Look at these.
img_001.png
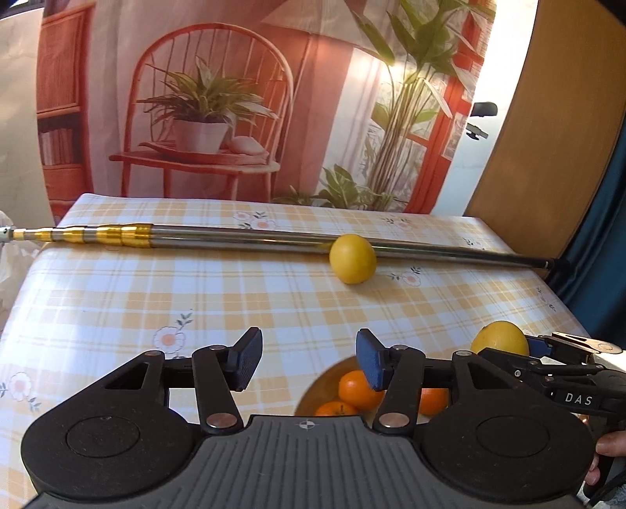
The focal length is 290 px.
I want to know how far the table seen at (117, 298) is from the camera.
264 millimeters
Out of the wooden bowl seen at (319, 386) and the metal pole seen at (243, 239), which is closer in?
the wooden bowl
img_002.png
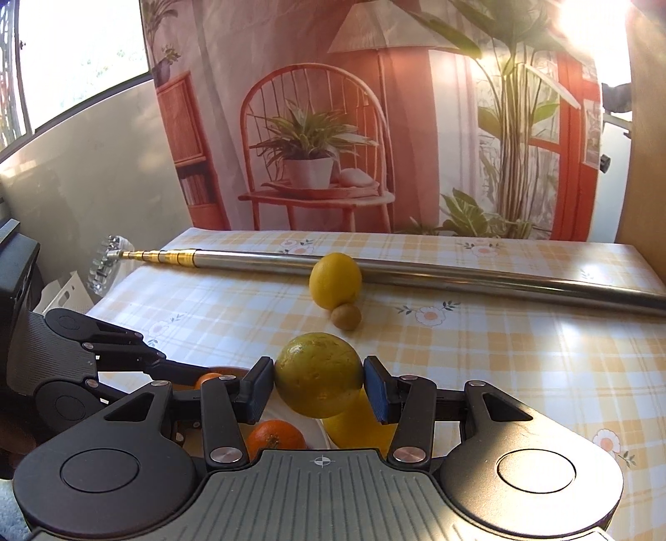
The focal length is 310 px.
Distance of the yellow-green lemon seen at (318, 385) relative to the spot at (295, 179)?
755 millimeters
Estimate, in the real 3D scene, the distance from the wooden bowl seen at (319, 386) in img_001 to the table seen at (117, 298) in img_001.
224 millimeters
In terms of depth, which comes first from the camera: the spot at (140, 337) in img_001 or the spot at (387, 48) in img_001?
the spot at (140, 337) in img_001
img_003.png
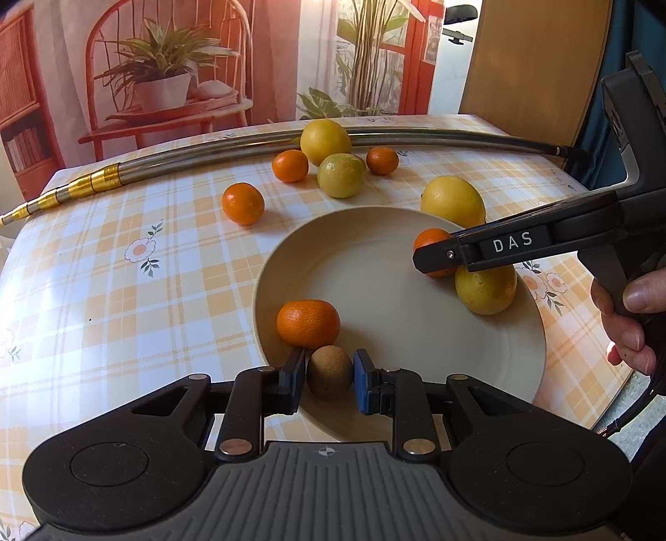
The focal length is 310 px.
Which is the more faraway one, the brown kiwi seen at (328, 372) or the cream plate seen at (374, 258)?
the cream plate
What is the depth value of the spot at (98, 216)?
272 millimeters
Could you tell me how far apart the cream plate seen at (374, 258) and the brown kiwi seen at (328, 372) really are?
127 millimeters
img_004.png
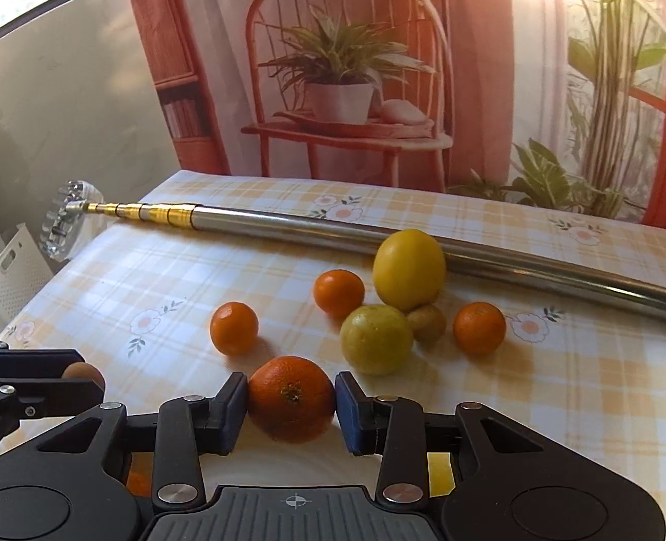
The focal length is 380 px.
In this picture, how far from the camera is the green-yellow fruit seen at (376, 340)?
230 millimeters
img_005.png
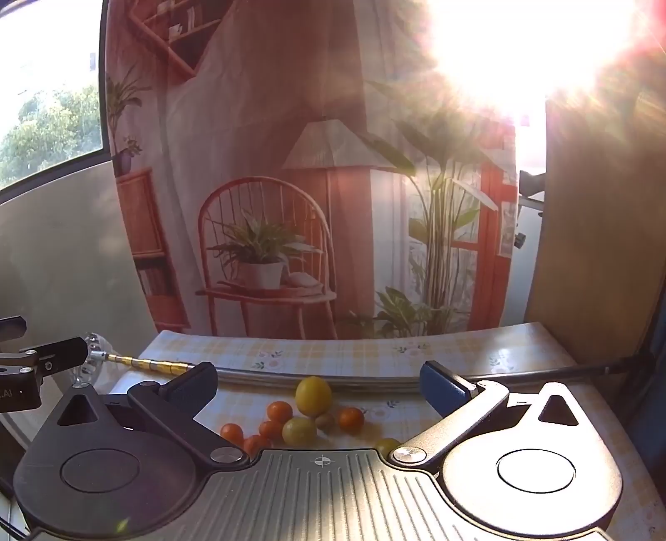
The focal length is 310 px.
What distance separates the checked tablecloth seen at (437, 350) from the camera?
569 millimeters
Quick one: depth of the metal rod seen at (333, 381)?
487 millimeters
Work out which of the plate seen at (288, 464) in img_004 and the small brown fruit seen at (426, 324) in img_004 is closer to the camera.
the plate
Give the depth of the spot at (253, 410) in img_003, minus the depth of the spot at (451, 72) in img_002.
-402 millimeters
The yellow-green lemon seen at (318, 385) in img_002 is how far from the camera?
128 millimeters
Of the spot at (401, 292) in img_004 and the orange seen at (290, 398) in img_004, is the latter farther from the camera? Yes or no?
no
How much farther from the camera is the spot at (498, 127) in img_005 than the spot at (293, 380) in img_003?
477 millimeters
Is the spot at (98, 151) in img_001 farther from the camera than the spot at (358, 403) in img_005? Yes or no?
yes
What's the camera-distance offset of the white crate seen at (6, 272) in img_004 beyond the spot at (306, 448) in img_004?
624 millimeters
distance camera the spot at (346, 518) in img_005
42 millimeters
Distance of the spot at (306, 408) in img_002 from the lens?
133 millimeters
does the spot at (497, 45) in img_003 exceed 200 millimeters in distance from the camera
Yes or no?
yes
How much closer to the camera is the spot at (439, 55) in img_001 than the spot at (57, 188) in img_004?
498 millimeters
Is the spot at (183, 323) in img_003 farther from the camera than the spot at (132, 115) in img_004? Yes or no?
no
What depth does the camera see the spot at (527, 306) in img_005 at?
626 millimeters
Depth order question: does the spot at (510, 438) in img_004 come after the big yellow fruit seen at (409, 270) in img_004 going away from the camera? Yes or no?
no
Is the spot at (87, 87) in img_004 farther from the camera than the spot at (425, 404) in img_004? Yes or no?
yes
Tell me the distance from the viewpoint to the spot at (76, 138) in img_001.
544 millimeters
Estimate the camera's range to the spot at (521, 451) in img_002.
49 millimeters
